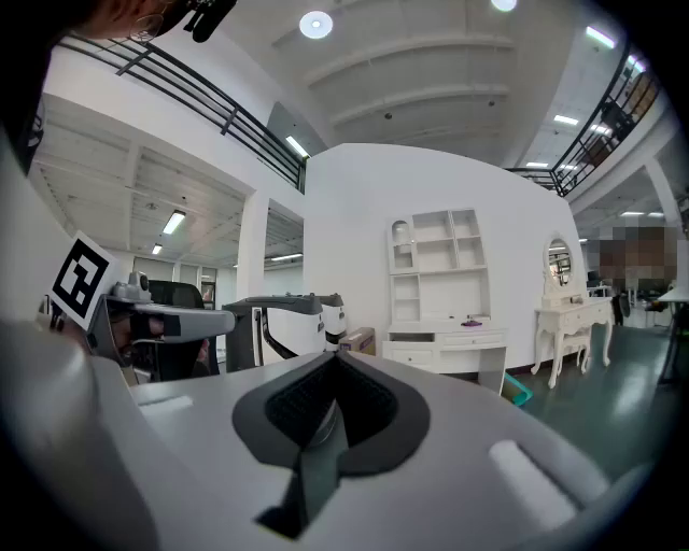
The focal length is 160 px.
Distance of the point at (385, 158) from the lens? (Unit: m) Leave out the unit. Answer: 2.07
Give me the difference in range between the point at (451, 248) and the point at (312, 302), the first being farther. (Unit: m) Leave out the unit. Answer: 0.43
How much more distant from the viewpoint is the point at (291, 277) than the point at (326, 155)? (Unit: m) Leave out the unit. Answer: 2.21
Say how far the point at (326, 155) is from the point at (385, 158). (Unit: m) Leave out the unit. Answer: 1.12
Find the distance between the point at (432, 169) and the camera. (Unit: m) Leave out the unit. Answer: 1.79
what depth is the point at (309, 284) at
(Unit: m) Leave out the unit. Answer: 2.35
